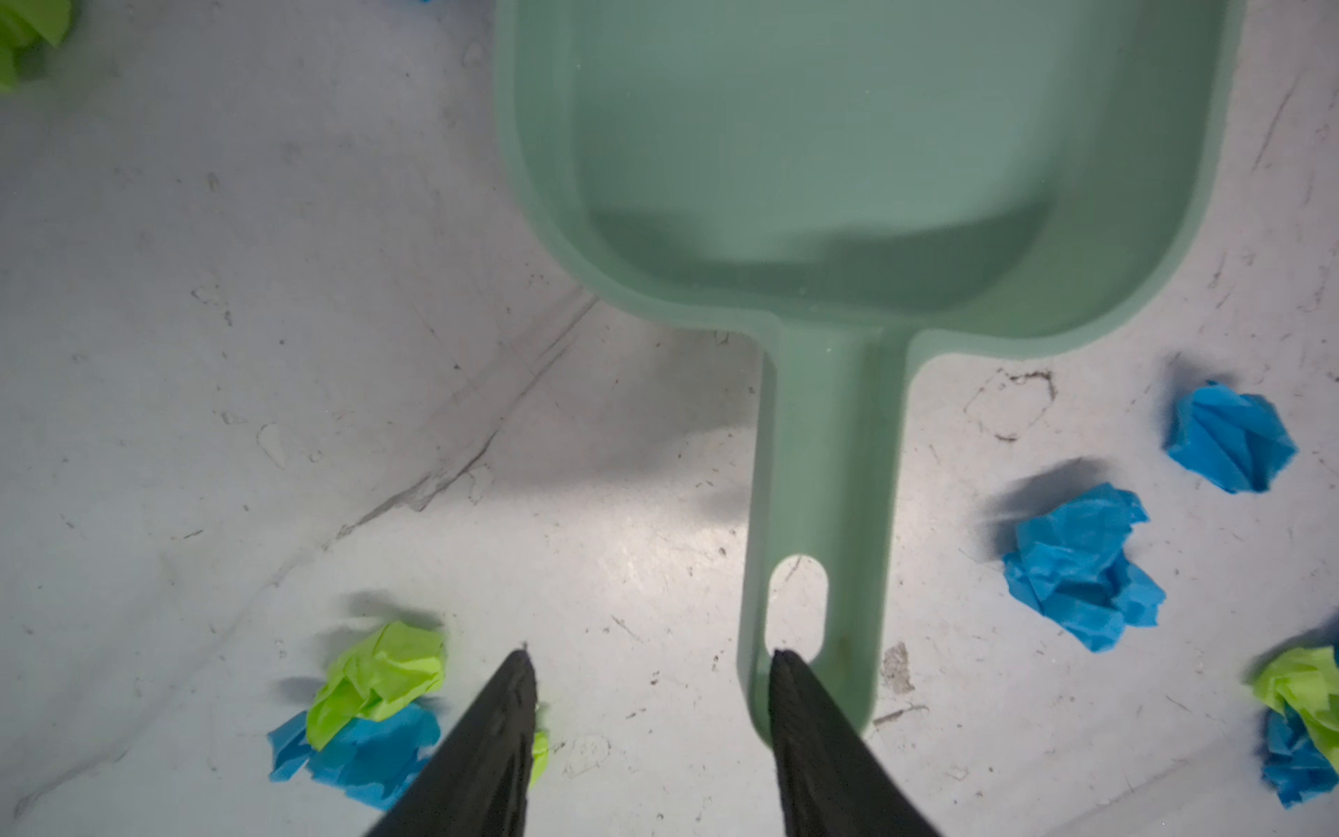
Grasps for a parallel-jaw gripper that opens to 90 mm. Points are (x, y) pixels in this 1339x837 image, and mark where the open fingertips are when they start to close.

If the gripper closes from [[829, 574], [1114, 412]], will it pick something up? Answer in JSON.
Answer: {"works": false, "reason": "misses"}

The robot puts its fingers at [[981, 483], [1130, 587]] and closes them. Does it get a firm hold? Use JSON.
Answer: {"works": true}

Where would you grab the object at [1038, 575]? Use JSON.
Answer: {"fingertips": [[933, 626], [1211, 465]]}

